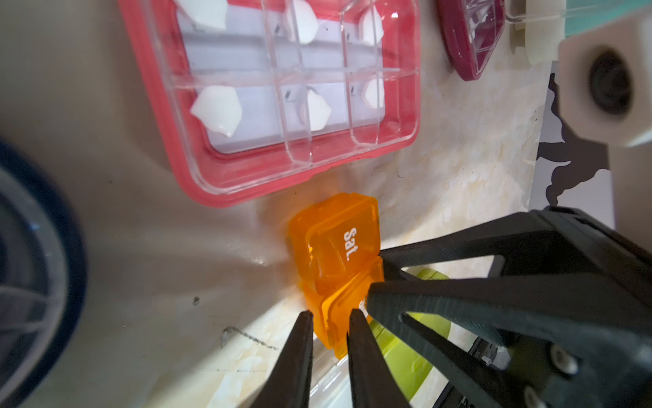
To point right at the red box at (226, 196), I need to shift 1 inch to the left and 2 inches up.
Depth aside, aligning with the orange box at (335, 240) needs a move of 0 inches to the right and 1 inch up.
